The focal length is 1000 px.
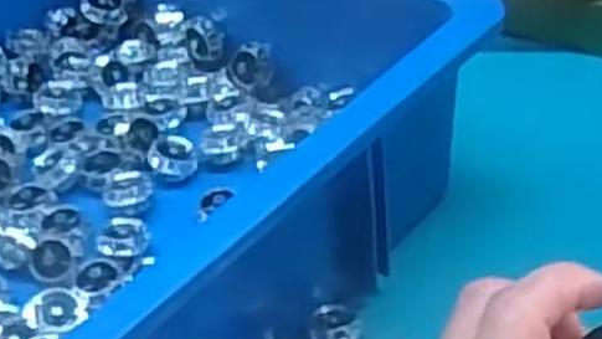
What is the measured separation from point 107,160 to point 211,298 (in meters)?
0.148

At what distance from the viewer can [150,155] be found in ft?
1.709

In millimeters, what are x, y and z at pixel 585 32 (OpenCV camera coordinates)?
(166, -80, 575)

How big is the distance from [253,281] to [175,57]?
0.681 feet

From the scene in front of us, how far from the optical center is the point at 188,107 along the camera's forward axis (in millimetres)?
560

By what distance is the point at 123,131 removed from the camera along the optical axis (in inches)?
21.07

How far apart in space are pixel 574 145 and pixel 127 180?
0.800 ft

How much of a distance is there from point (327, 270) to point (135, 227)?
0.319 ft

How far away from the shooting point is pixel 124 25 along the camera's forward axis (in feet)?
2.061

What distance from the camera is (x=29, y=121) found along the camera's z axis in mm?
559

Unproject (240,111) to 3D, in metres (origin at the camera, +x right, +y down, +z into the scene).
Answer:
(-0.033, -0.032, 0.551)

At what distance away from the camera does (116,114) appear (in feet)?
1.813

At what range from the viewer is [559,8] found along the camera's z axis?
573 millimetres

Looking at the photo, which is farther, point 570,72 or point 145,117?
point 570,72

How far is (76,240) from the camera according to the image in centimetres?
48.1

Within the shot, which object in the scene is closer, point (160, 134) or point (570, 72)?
point (160, 134)

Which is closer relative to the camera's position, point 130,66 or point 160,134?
point 160,134

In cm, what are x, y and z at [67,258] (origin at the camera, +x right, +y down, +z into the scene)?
(-10.8, 4.2, 47.2)

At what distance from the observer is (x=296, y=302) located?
44.4cm

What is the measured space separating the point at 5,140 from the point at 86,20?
123 millimetres

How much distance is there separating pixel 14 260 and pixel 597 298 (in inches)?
11.55
